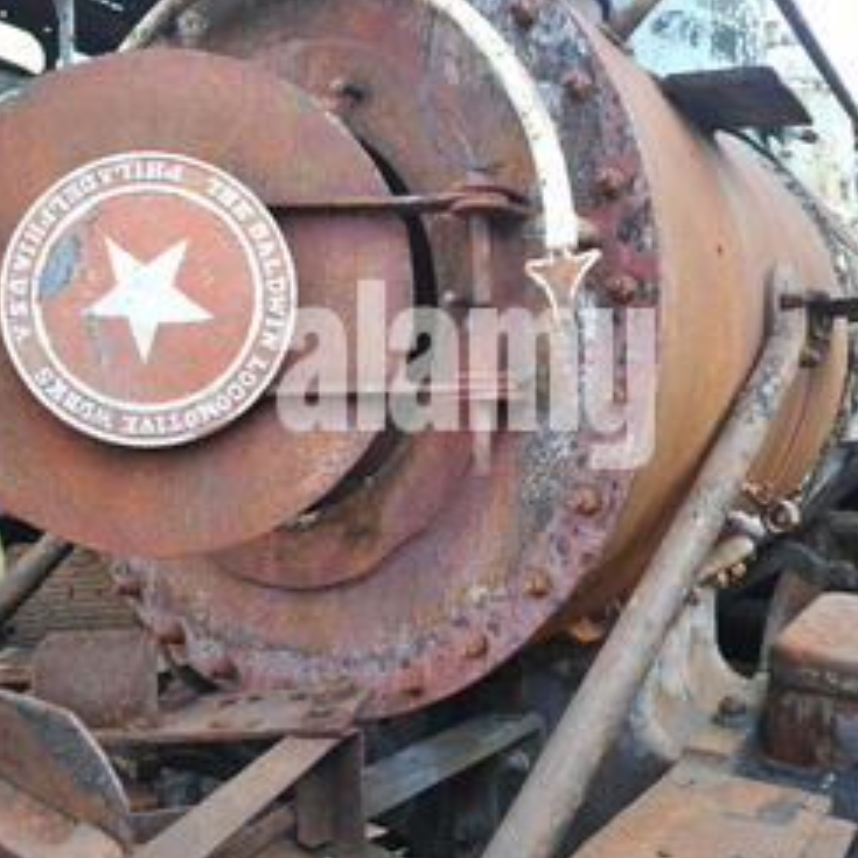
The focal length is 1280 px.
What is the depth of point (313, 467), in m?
1.955
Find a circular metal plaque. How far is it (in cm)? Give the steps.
Location: (148, 299)
Opposite edges: (5, 334), (292, 264)
Size in the image = √((292 − 5)² + (334 − 264)²) = 295 px
Physical size ≈ 45.4 cm
Distance = focal length × physical size ÷ size in the image = 1280 × 45.4 ÷ 295 = 197.0 cm
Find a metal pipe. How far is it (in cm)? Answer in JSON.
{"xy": [635, 632], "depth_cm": 205.7}
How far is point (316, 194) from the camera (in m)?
1.950
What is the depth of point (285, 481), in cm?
196.3
